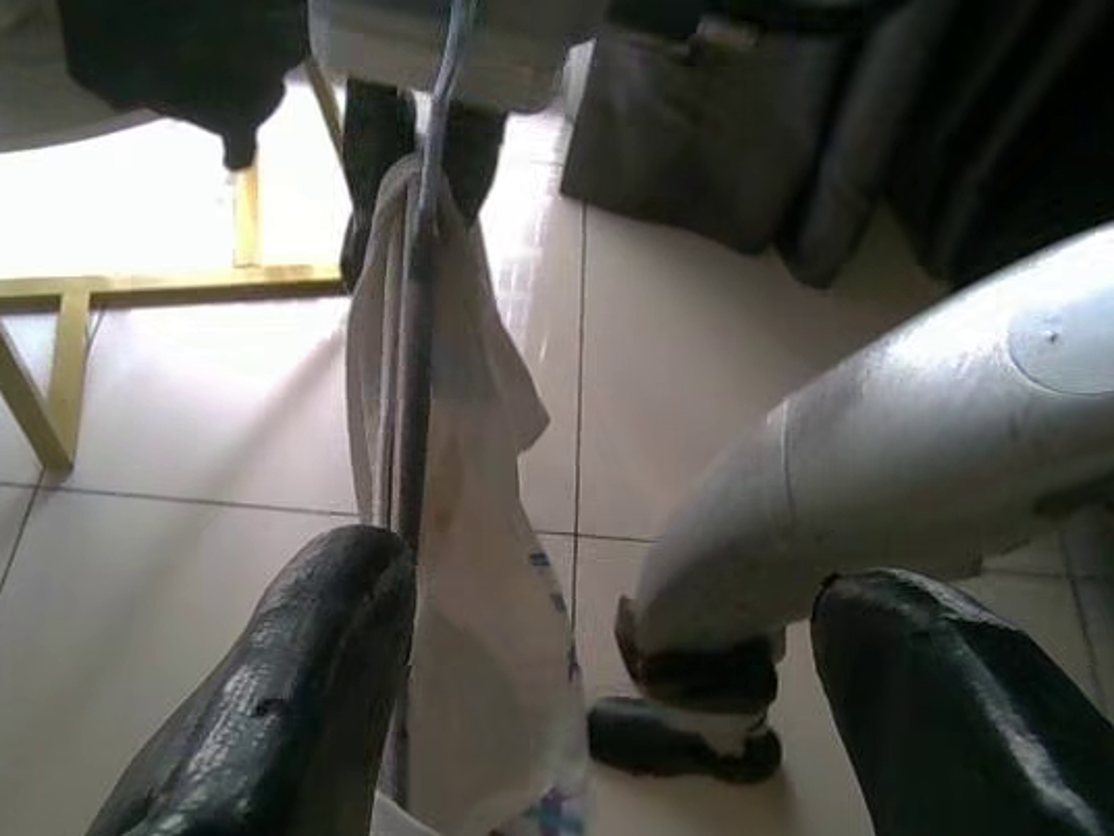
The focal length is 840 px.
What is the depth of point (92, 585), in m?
0.839
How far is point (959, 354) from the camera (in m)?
0.271
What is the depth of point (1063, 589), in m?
0.953
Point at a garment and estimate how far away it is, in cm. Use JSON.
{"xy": [208, 63], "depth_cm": 54.4}
